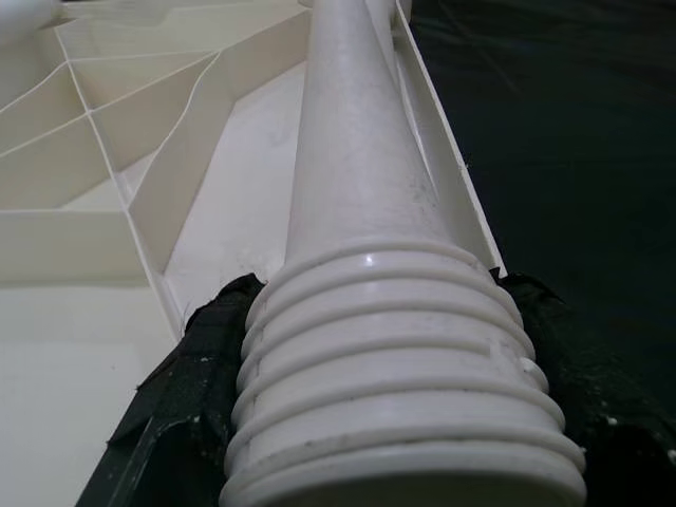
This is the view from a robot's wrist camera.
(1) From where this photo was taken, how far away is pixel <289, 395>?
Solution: 55mm
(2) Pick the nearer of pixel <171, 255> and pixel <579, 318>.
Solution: pixel <579, 318>
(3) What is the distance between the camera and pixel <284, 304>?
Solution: 64mm
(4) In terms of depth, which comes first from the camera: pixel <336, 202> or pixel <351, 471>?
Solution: pixel <351, 471>
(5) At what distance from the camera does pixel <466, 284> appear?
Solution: 63mm
